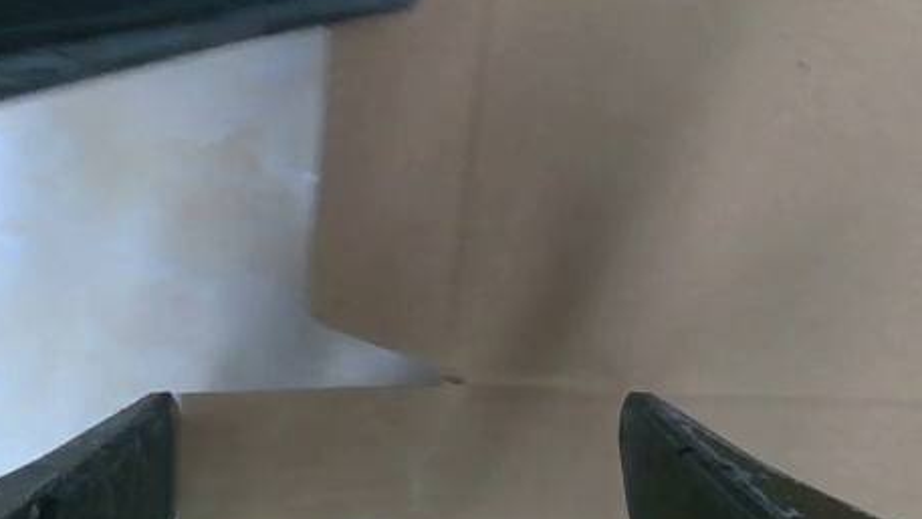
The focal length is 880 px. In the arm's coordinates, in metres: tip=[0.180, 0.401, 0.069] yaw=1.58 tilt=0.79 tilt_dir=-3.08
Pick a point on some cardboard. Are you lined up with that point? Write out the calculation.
Cardboard: at (799, 152)
Spot straight below the gripper: (415, 363)
Offset right in the image ≈ 0.082 m
Offset up in the image ≈ 0.048 m
Image right, in the arm's axes = (cos(yaw), sin(yaw)) = (cos(1.58), sin(1.58)) = (-0.009, 1.000)
Image up, in the arm's axes = (-sin(yaw), cos(yaw)) = (-1.000, -0.009)
Move = offset right × image right + offset up × image up = 0.082 × (-0.009, 1.000) + 0.048 × (-1.000, -0.009) = (-0.049, 0.082) m
Target = tip + move = (0.180, 0.401) + (-0.049, 0.082) = (0.131, 0.483) m
Distance to move = √((-0.049)² + 0.082²) = 0.096 m
Lined up (within 0.02 m)? 0.096 ≥ 0.02, so no
